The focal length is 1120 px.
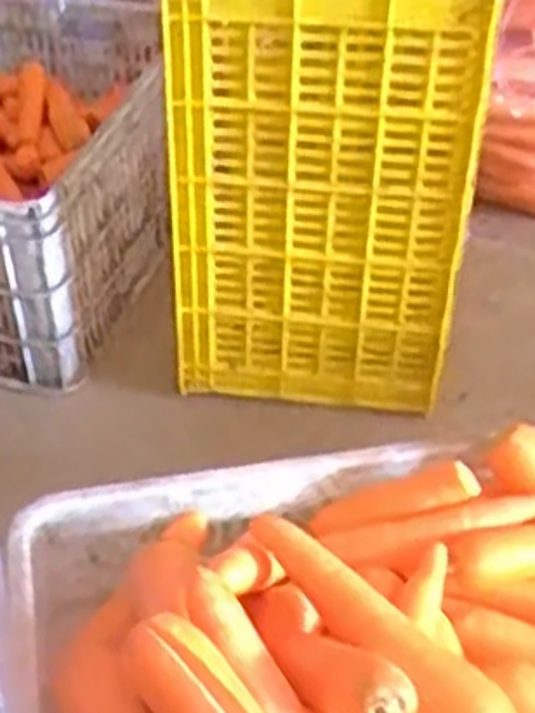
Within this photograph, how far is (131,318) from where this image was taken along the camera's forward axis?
151.2cm

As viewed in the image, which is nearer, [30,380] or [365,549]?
[365,549]

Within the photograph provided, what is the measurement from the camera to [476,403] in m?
1.39

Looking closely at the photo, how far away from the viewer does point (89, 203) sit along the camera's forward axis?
4.277 feet

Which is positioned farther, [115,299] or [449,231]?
[115,299]

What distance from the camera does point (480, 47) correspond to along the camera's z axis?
1060mm

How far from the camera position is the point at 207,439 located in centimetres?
137.2

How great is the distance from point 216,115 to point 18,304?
0.34 m

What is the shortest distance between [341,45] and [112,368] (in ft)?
2.02

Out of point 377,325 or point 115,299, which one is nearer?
point 377,325

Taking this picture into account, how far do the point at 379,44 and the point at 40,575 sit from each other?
58.0cm

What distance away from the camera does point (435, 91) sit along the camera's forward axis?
108.9 cm

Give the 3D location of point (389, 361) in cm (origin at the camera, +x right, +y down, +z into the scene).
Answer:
(13.6, 0.7, 128.2)

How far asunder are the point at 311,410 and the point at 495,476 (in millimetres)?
491

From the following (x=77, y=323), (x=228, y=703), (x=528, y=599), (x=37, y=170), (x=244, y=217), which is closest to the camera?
(x=228, y=703)

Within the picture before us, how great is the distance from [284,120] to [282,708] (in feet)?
2.16

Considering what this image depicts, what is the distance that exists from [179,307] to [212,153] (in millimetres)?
194

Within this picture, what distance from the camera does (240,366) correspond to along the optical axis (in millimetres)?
1311

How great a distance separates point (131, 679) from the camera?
62.2 centimetres

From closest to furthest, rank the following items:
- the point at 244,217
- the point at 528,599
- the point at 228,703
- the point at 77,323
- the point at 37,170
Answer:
the point at 228,703
the point at 528,599
the point at 244,217
the point at 77,323
the point at 37,170

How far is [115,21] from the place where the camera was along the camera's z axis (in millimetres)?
1629

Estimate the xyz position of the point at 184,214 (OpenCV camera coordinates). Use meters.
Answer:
(-0.086, -0.146, 1.176)

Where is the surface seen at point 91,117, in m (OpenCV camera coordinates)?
(-0.247, -0.333, 1.586)
